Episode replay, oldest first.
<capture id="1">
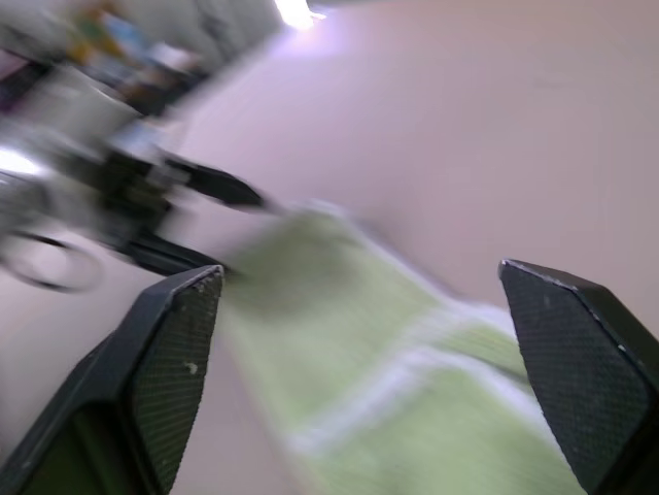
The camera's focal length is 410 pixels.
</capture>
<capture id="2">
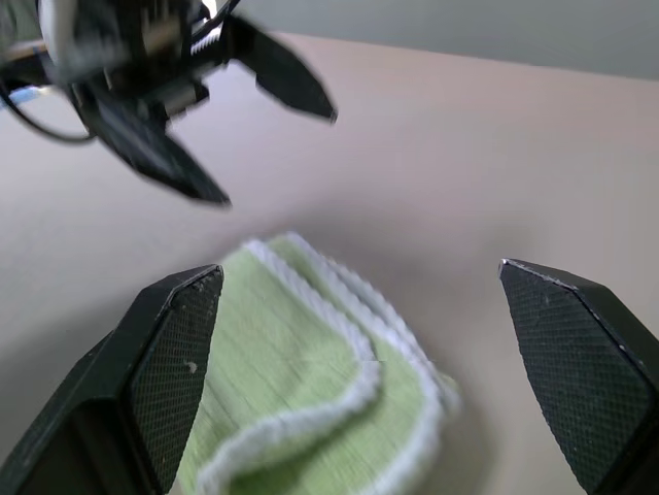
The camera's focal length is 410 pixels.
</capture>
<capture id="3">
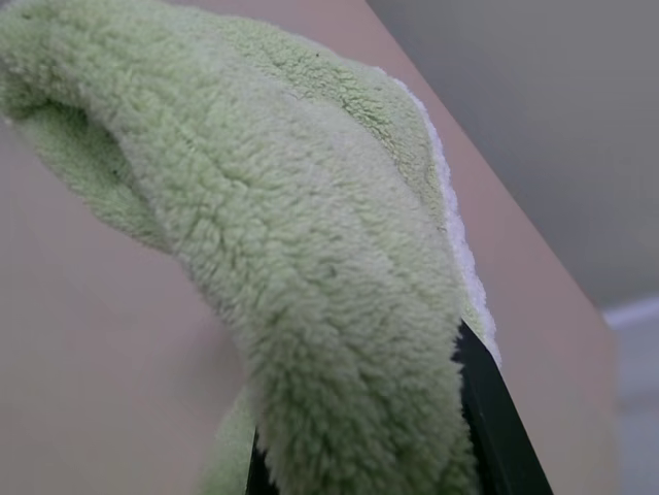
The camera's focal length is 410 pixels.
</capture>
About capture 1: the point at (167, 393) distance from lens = 68mm.
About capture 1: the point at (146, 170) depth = 249mm.
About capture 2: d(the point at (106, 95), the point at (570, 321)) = 183mm.
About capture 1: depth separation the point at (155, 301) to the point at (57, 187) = 165mm.
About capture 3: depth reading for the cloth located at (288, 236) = 57mm.
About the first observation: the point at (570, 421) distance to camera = 73mm.
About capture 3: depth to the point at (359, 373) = 58mm.
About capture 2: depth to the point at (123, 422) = 57mm.
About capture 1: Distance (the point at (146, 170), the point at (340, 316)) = 149mm.
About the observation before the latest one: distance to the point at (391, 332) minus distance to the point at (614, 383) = 146mm.
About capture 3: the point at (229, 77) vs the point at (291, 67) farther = The point at (291, 67).
